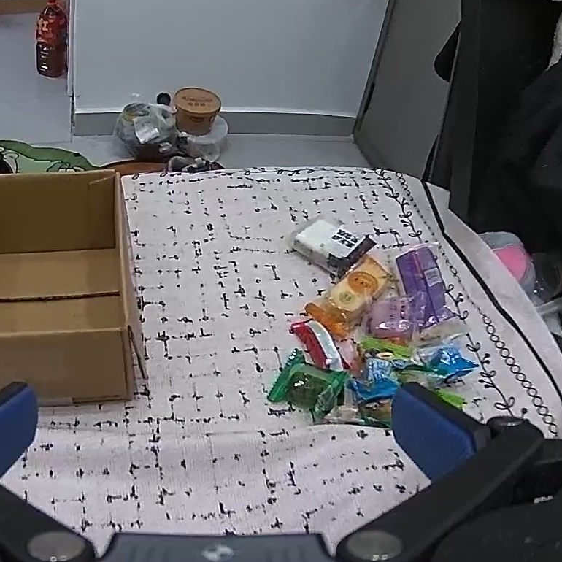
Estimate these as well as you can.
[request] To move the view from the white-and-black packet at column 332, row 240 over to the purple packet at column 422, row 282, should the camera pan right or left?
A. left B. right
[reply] B
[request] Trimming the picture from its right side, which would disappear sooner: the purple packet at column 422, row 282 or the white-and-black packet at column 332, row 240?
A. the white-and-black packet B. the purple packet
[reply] B
